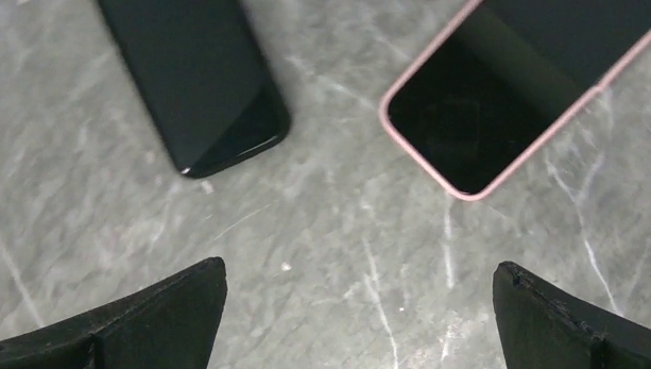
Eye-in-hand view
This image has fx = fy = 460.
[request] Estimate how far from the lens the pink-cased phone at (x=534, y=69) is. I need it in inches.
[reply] 9in
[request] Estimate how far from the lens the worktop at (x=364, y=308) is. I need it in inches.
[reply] 11in
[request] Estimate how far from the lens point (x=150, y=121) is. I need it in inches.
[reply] 11in
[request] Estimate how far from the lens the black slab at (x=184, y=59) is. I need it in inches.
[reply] 11in
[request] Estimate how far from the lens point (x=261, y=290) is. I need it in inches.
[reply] 11in
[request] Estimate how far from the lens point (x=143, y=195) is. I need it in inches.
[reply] 12in
